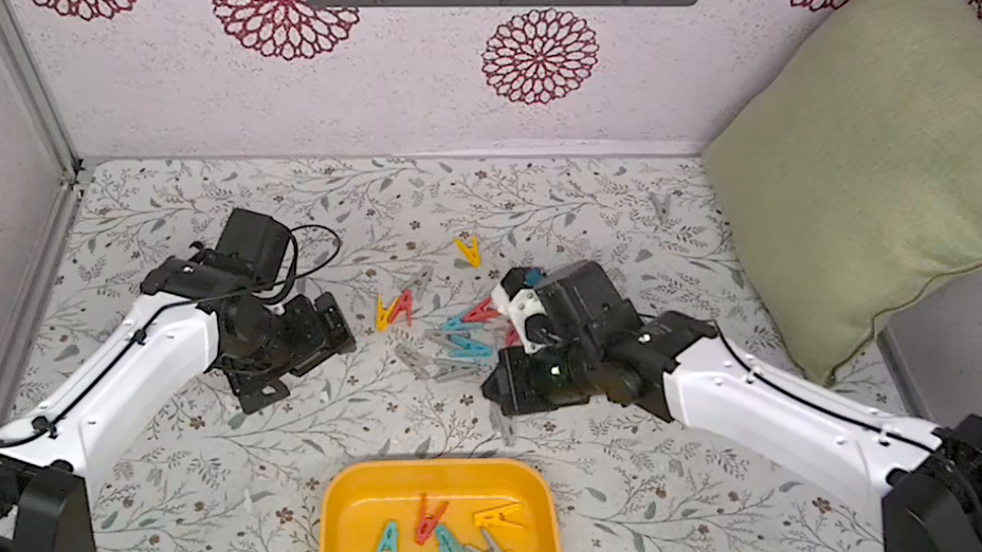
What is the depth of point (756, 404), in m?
0.549
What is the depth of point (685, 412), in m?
0.608
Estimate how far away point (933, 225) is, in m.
0.847
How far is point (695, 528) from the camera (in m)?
0.874
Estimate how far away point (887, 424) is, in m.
0.495
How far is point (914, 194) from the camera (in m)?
0.856
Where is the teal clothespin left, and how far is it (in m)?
(389, 539), 0.853 m
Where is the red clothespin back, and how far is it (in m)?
(431, 518), 0.873 m
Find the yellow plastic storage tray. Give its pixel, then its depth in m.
(403, 543), 0.865 m
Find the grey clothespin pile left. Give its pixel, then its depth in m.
(423, 362), 1.002 m
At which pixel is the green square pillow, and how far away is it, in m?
(904, 144), 0.873 m
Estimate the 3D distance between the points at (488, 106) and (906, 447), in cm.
83.7
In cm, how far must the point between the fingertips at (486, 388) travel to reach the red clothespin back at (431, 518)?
15.8
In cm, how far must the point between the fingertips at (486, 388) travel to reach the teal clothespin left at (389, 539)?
19.3
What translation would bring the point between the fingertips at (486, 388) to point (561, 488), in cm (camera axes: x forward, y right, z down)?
4.3, 9.1, 12.3
